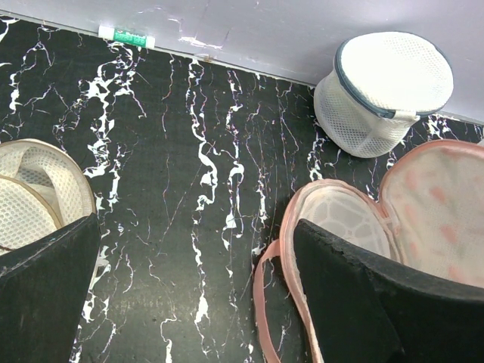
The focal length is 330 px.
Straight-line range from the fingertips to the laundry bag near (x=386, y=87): 397 millimetres.
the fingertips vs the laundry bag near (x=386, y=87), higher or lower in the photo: Lower.
